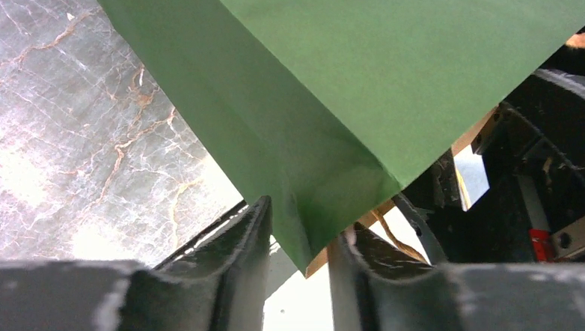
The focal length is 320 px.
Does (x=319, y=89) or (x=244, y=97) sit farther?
(x=244, y=97)

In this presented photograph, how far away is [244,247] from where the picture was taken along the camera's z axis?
0.286 feet

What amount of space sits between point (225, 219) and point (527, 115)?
0.291m

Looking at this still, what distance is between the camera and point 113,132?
0.275 metres

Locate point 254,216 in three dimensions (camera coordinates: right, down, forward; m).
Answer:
(-0.013, 0.018, 0.116)

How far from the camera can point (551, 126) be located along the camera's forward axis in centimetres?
10.0

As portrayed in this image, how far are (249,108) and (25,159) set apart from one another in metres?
0.218

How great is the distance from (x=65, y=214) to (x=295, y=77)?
255 mm

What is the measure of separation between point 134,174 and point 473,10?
10.91 inches

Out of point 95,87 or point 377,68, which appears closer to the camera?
point 377,68

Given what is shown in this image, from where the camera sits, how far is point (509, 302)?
0.031 meters

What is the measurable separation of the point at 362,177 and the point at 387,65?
0.039m

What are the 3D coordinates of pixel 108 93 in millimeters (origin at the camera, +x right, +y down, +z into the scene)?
(-152, -60, 269)

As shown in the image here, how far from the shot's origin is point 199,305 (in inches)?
1.87

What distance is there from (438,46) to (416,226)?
0.358ft

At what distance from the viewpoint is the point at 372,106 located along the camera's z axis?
0.100 metres

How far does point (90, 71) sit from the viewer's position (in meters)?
0.260

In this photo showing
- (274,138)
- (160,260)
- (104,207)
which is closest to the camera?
(274,138)

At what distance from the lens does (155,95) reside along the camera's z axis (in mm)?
288

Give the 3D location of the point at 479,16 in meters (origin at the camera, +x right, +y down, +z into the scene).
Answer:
(0.068, -0.054, 0.114)

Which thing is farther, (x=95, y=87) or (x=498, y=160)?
(x=95, y=87)

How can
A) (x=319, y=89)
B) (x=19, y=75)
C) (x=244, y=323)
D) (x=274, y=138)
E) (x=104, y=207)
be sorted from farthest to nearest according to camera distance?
(x=104, y=207)
(x=19, y=75)
(x=274, y=138)
(x=319, y=89)
(x=244, y=323)

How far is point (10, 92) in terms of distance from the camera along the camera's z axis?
0.237m
